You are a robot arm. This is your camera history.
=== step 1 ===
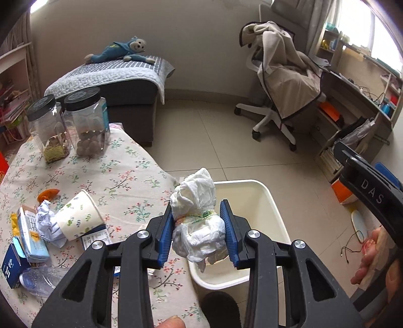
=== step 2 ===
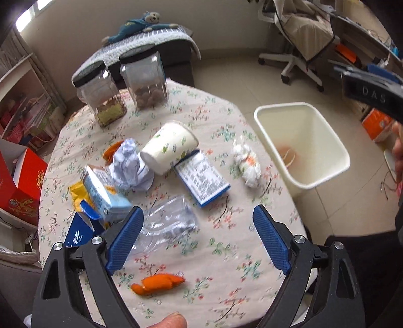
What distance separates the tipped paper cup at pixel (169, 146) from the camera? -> 9.3 inches.
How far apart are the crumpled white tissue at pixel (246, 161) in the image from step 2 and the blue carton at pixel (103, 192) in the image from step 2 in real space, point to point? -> 9.2 inches.
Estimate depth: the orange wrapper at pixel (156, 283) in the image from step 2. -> 6.4 inches.
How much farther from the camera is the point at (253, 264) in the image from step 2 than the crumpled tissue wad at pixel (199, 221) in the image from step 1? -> 3.7 inches.
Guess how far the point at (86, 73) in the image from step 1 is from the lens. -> 17.5 inches.
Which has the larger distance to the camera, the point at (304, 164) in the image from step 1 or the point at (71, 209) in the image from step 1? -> The point at (304, 164) in the image from step 1.
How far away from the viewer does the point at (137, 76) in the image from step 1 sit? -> 18.2 inches.
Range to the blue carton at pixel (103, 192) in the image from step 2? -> 8.3 inches.
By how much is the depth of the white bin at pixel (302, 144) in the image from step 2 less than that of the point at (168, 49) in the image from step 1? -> 17.1 inches.
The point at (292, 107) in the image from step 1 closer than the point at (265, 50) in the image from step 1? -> Nope.
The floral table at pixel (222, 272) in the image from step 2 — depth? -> 7.3 inches.
